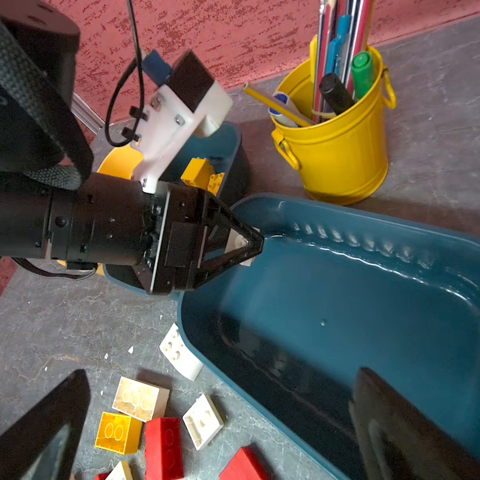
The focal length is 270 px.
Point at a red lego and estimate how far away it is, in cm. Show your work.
Pixel: (163, 429)
Edges: (145, 449), (181, 448)
Span in pixels = √((181 − 145)² + (449 − 448)²) = 36 px
True span ≈ 3.6 cm
Distance from the camera = focal length × true span ÷ span in pixels = 270 × 3.6 ÷ 36 = 27.0 cm
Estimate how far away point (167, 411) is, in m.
0.303
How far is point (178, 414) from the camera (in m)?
0.295
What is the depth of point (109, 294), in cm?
44.9
